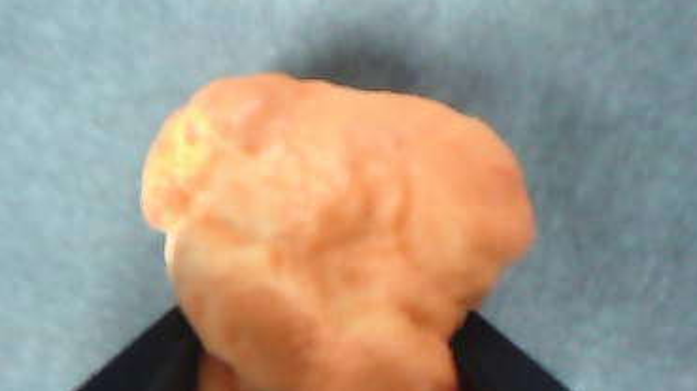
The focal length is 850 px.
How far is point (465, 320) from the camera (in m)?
0.108
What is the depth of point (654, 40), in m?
0.141
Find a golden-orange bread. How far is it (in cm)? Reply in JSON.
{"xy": [340, 220], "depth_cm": 9.9}
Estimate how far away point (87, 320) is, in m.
0.147
